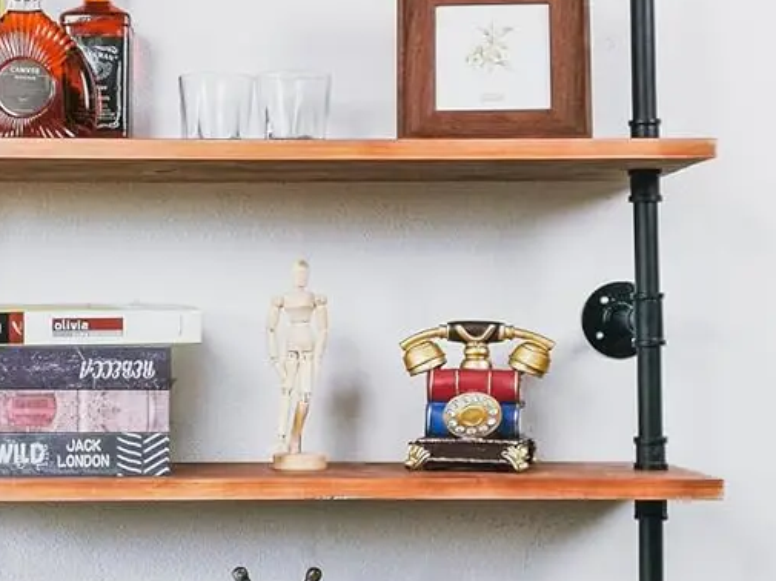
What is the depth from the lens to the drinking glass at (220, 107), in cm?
172.6
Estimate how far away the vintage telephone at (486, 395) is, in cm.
178.6
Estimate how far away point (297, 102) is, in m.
1.726
